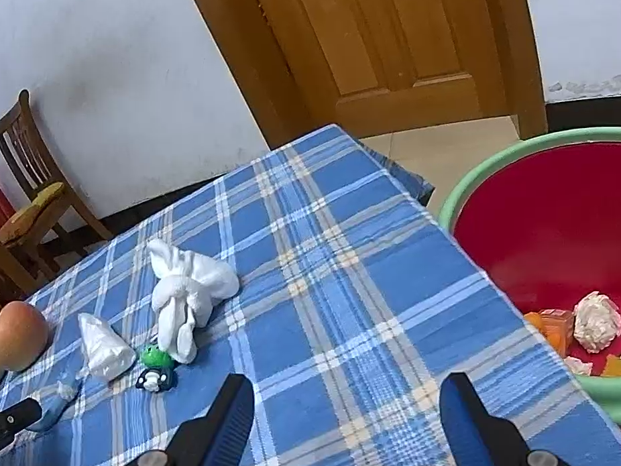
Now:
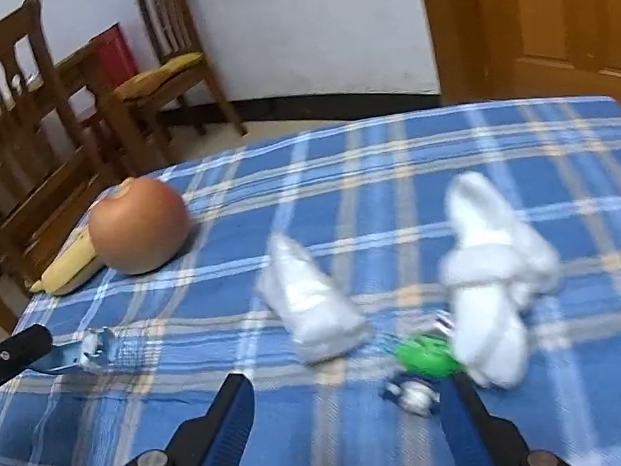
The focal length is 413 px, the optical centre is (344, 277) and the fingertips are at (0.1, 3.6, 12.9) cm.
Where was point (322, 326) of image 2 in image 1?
[102, 358]
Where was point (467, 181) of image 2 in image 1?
[151, 246]
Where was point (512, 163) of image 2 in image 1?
[234, 214]
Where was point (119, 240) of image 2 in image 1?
[4, 348]
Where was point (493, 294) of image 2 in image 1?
[172, 306]
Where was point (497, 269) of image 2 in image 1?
[168, 291]
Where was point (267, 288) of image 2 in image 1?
[83, 349]
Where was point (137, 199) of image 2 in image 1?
[8, 317]
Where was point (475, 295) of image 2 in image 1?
[165, 311]
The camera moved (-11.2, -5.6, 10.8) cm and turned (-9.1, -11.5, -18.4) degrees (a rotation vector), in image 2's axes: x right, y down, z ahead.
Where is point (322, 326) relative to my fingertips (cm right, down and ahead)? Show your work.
Match in image 1: (102, 358)
Lens distortion: too large to triangulate
Depth by eye ≈ 18.0 cm
Right of the camera = (x - centre x) · depth / focal length = (322 - 344) · 18.0 / 413 = -1.0 cm
Down from the camera = (y - centre y) · depth / focal length = (326 - 277) · 18.0 / 413 = 2.1 cm
Offset = (right, down, depth) - fingertips = (-1.0, 2.1, 18.0) - (0.1, 3.6, 12.9) = (-1.1, -1.5, 5.1) cm
If I closed now, would that point be between the fingertips? no
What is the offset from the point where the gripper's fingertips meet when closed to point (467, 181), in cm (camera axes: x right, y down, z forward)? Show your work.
Match in image 1: (151, 246)
Lens distortion: too large to triangulate
Depth by eye ≈ 16.8 cm
Right of the camera ≈ 5.3 cm
Down from the camera ≈ -4.1 cm
Offset = (right, down, depth) - fingertips = (5.3, -4.1, 16.8) - (0.1, 3.6, 12.9) = (5.2, -7.7, 3.9) cm
If I closed now, would that point be between the fingertips? no
